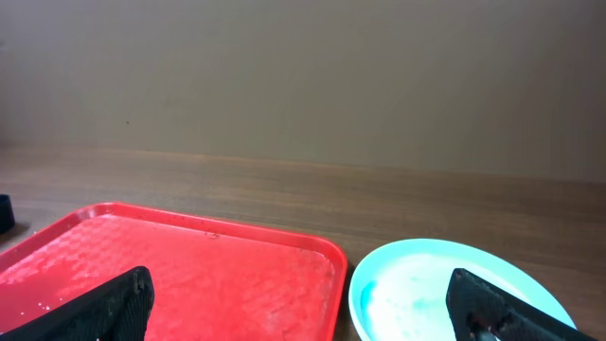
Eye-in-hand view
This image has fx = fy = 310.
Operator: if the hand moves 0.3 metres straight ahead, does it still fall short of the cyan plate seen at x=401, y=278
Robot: No.
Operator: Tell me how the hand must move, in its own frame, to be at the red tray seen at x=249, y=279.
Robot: 0.058 metres left, 0.185 metres down and 0.189 metres forward.
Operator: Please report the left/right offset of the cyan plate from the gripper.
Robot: 0.107 metres right.
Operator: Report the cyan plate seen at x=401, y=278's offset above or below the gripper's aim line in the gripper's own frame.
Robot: 0.173 metres down.
